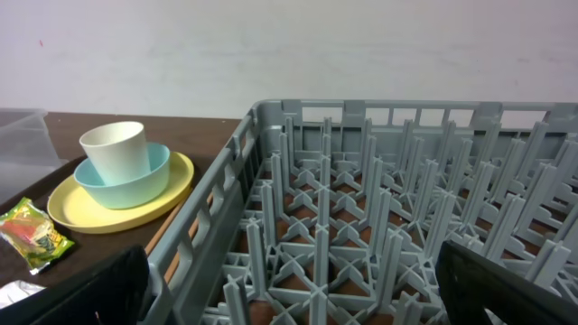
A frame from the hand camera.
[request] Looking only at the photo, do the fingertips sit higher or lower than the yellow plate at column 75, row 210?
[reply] lower
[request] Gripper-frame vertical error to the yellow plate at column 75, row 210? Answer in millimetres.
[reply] down by 145 millimetres
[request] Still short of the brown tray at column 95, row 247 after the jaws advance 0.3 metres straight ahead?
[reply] no
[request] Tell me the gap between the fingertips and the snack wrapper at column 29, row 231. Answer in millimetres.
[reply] 405 millimetres
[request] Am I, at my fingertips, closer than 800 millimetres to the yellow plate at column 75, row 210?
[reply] yes
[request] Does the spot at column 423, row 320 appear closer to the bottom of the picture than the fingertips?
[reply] yes
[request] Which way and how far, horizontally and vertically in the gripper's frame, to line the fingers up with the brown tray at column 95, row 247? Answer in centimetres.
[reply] left by 21.8 centimetres, down by 15.5 centimetres
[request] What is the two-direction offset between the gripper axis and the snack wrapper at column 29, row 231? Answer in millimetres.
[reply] left by 312 millimetres, down by 152 millimetres
